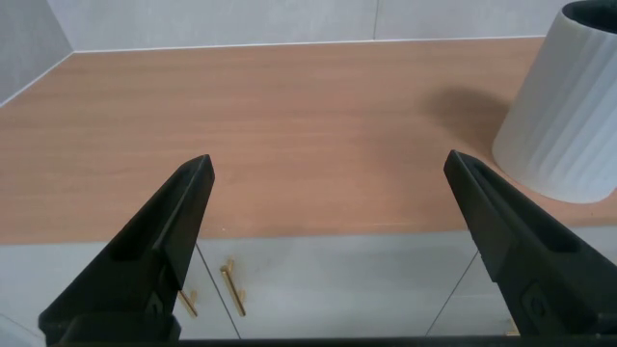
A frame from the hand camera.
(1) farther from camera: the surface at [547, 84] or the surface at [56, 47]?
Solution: The surface at [56, 47].
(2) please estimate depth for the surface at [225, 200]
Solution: 41.0 cm.
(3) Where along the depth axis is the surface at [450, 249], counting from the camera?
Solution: 43.5 cm.
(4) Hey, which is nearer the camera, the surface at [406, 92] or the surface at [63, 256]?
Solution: The surface at [63, 256].
